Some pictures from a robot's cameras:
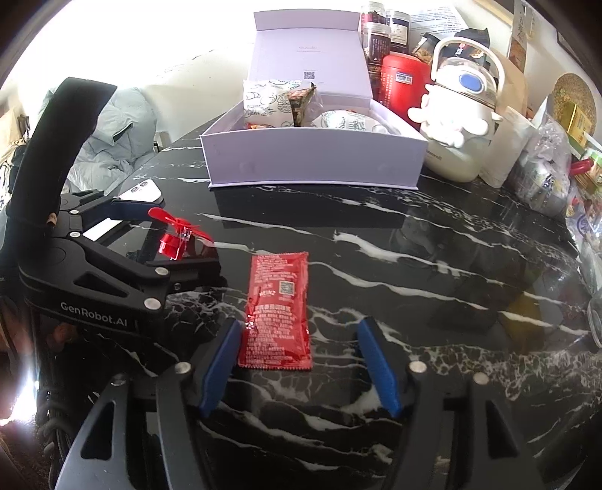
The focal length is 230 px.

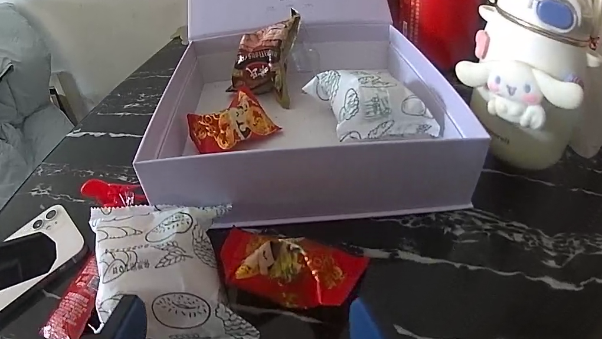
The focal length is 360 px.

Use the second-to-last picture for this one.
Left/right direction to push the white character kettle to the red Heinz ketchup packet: left.
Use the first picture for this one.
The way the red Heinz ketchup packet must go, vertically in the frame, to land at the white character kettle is up.
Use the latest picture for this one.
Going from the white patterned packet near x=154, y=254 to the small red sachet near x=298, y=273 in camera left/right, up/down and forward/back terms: 7.2cm to the right, 1.1cm down and 1.3cm forward.
